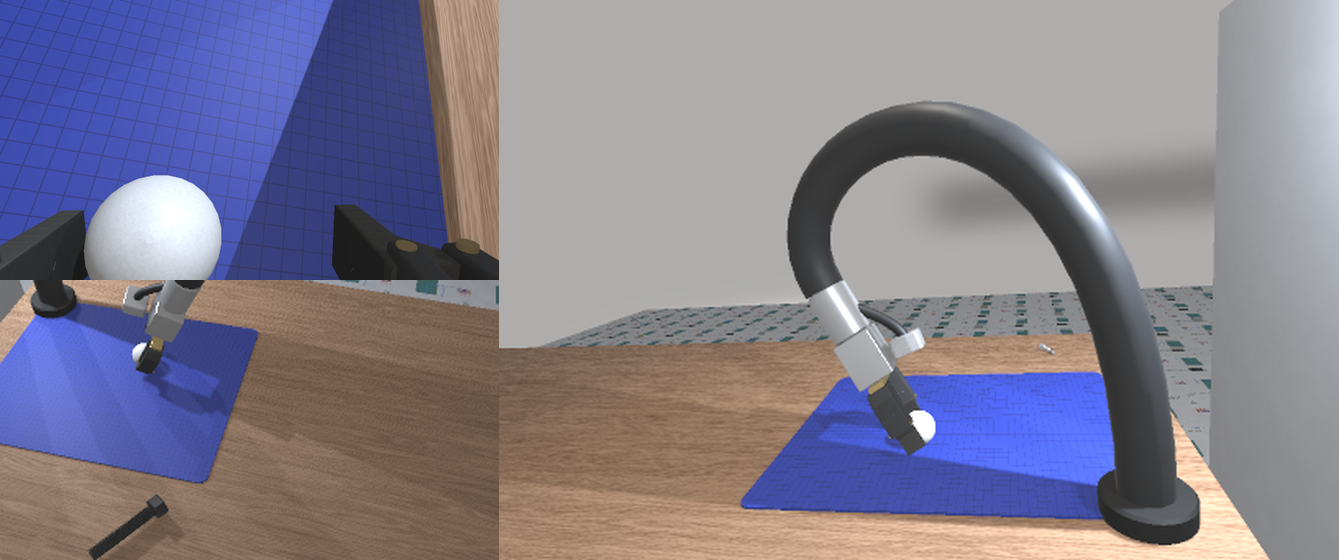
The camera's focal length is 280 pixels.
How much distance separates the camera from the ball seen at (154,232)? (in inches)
3.0
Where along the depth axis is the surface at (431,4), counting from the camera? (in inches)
8.0
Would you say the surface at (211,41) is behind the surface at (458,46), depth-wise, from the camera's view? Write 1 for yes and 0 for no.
0
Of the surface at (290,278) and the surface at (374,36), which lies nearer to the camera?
surface at (290,278)
